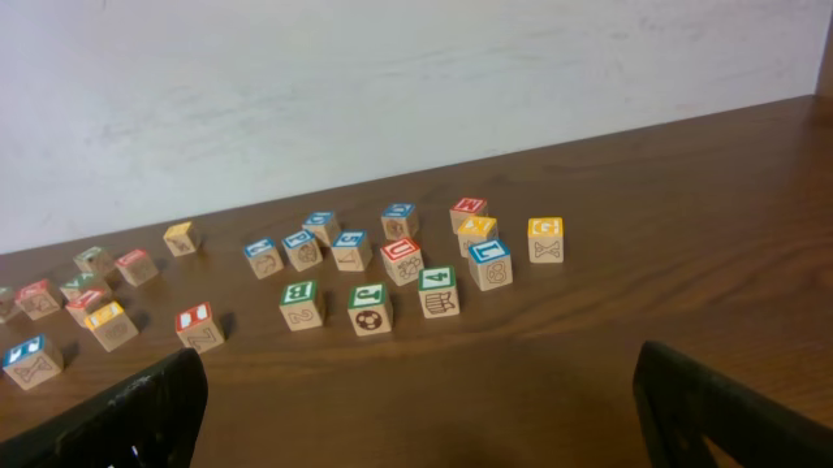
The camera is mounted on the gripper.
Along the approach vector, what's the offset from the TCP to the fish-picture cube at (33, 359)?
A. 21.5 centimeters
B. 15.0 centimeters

A

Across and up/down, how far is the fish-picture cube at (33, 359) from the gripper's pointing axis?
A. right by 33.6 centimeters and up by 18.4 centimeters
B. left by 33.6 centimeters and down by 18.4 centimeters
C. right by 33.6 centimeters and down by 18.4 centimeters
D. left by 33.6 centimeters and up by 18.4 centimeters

B

